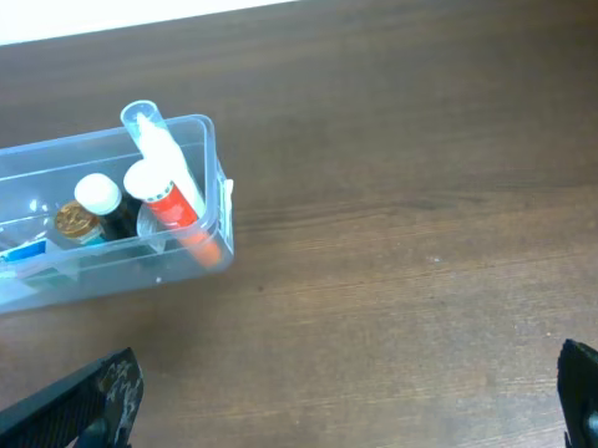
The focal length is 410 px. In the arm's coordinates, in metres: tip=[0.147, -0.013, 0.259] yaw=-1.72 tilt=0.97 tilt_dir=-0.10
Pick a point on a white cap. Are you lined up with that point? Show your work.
White cap: at (96, 192)
Where the gripper would land if it went straight down: (357, 437)
Offset right in the image ≈ -0.205 m
Offset up in the image ≈ 0.169 m
Image right, in the arm's axes = (cos(yaw), sin(yaw)) = (cos(-1.72), sin(-1.72)) = (-0.149, -0.989)
Image up, in the arm's axes = (-sin(yaw), cos(yaw)) = (0.989, -0.149)
Move = offset right * image right + offset up * image up = -0.205 * (-0.149, -0.989) + 0.169 * (0.989, -0.149) = (0.198, 0.178) m
New position = tip + move = (0.147, -0.013) + (0.198, 0.178) = (0.345, 0.165) m
Length of the move = sqrt(0.198^2 + 0.178^2) = 0.266 m
Lined up (within 0.02 m)? 0.266 >= 0.02, so no
